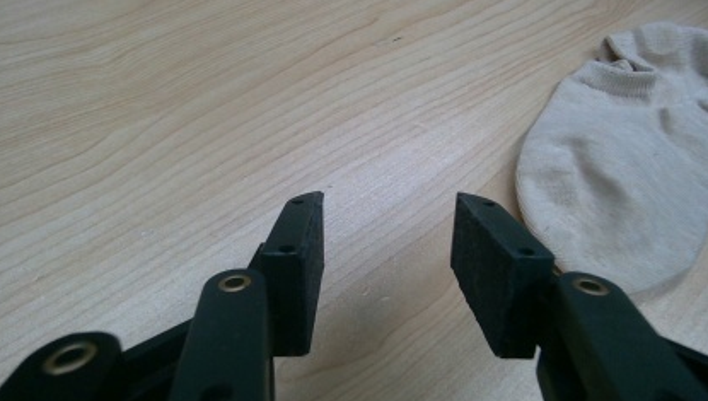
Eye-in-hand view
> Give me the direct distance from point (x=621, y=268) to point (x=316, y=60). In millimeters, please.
169 millimeters
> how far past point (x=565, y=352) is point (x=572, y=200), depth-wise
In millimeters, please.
91 millimeters
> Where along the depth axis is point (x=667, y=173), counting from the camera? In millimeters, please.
161 millimeters
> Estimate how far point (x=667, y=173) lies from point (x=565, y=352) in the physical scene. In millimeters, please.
145 millimeters
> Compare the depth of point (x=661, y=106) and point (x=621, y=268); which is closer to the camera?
point (x=621, y=268)
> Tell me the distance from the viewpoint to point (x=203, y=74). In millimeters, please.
190 millimeters
